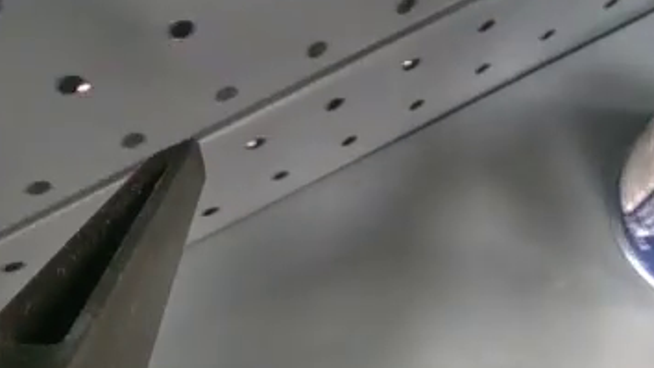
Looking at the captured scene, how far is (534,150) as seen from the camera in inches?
7.73

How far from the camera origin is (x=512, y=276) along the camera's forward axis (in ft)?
0.600

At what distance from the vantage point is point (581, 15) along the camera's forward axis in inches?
7.47

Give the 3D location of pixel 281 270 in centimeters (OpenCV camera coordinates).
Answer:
(-1.4, 2.8, 19.6)

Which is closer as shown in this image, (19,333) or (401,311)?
(19,333)

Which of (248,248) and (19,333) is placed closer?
(19,333)

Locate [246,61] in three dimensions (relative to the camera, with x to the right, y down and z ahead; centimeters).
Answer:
(-1.8, -2.8, 14.2)

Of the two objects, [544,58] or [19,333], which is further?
[544,58]

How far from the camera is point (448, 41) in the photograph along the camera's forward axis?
169 millimetres

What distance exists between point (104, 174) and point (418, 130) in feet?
0.332

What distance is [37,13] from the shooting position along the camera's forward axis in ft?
0.356

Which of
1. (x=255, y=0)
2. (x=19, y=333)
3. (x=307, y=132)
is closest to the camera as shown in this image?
(x=19, y=333)

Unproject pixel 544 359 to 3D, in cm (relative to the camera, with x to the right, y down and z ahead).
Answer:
(6.5, 5.2, 17.3)

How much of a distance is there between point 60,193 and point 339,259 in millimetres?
83

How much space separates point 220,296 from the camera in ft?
0.643

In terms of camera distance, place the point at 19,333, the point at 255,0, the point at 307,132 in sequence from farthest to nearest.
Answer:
the point at 307,132 → the point at 255,0 → the point at 19,333

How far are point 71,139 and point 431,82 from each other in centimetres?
10.1

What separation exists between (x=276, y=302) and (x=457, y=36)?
9.8 centimetres

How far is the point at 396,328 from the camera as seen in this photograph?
0.183 metres

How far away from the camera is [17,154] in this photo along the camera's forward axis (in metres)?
0.135

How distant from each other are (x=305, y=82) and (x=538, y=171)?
0.086 metres

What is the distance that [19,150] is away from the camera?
0.134 meters
